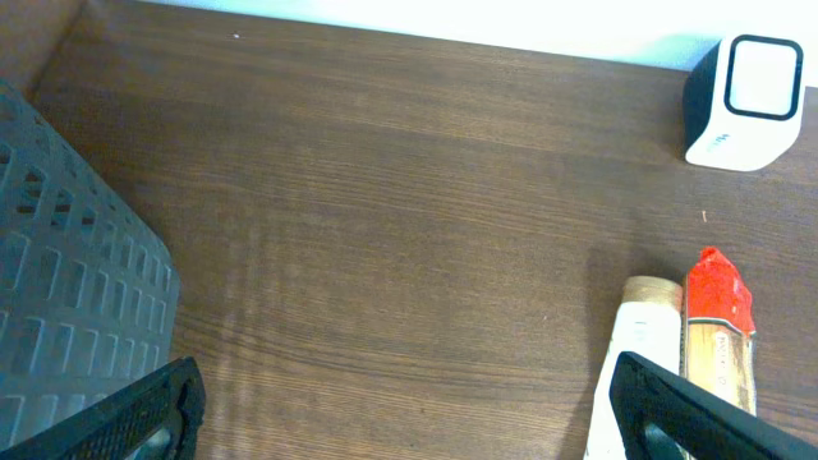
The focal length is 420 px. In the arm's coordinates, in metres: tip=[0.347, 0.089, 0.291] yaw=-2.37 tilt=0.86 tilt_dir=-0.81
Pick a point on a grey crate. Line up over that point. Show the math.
Grey crate: at (90, 280)
Where the gripper would land: (402, 399)
Offset right in the image ≈ -0.203 m
Offset up in the image ≈ 0.065 m
Image right, in the arm's axes = (cos(yaw), sin(yaw)) = (cos(-2.37), sin(-2.37)) = (-0.717, -0.697)
Image up, in the arm's axes = (-sin(yaw), cos(yaw)) = (0.697, -0.717)
Move = offset right × image right + offset up × image up = -0.203 × (-0.717, -0.697) + 0.065 × (0.697, -0.717) = (0.191, 0.095) m
Target = tip + move = (0.347, 0.089) + (0.191, 0.095) = (0.538, 0.184) m
Distance to move = √(0.191² + 0.095²) = 0.213 m
Lined up before moving (within 0.02 m)? 0.213 ≥ 0.02, so no
